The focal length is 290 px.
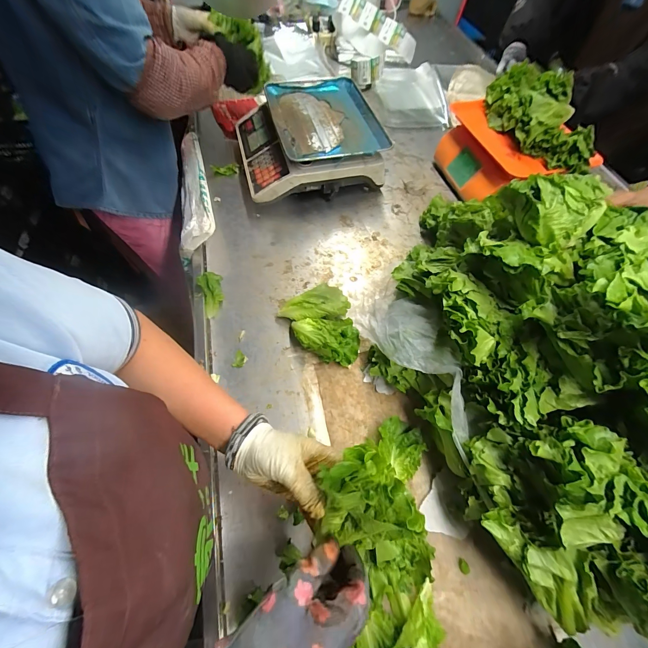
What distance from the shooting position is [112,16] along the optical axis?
0.425 metres

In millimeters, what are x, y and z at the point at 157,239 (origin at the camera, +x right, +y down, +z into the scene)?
(-423, -214, 748)

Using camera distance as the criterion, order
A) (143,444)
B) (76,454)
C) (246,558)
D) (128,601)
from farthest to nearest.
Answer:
(246,558) > (143,444) > (76,454) > (128,601)

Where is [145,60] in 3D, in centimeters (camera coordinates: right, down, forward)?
(-28.8, -42.6, 47.6)

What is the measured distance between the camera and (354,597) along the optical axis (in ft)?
0.777

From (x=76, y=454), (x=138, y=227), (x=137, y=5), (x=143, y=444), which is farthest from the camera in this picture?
(x=138, y=227)

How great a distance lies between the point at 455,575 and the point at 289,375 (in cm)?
35.2

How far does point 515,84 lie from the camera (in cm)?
64.6

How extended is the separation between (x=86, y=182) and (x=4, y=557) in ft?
2.386

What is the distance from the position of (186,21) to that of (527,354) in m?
0.981

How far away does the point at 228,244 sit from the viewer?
643 millimetres

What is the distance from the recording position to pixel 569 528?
0.917 feet

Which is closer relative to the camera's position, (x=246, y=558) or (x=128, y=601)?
(x=128, y=601)

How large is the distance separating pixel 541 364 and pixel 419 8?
1967mm

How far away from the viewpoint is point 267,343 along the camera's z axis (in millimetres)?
533

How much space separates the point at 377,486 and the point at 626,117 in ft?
3.756

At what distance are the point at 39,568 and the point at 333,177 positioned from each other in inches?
27.62

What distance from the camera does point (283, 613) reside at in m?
0.232

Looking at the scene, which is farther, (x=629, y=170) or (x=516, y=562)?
(x=629, y=170)

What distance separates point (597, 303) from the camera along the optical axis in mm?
321

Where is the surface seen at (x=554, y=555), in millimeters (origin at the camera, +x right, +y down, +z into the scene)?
(236, 236, 301)

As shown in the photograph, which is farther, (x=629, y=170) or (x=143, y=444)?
(x=629, y=170)

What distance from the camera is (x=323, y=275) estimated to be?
607mm
